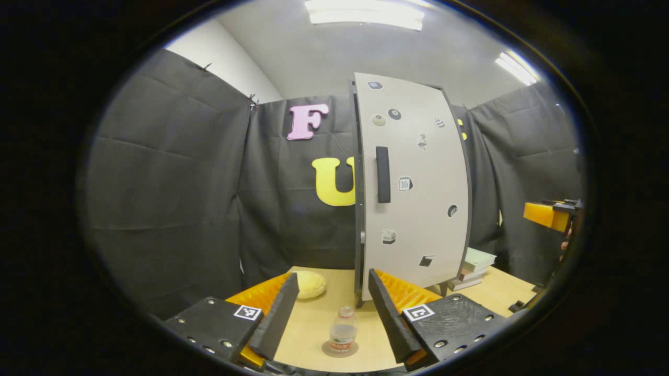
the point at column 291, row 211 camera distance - 40 inches
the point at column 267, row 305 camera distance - 3 inches
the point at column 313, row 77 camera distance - 77 inches
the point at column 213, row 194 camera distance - 31 inches
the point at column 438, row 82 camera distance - 63 inches
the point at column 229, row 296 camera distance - 28 inches
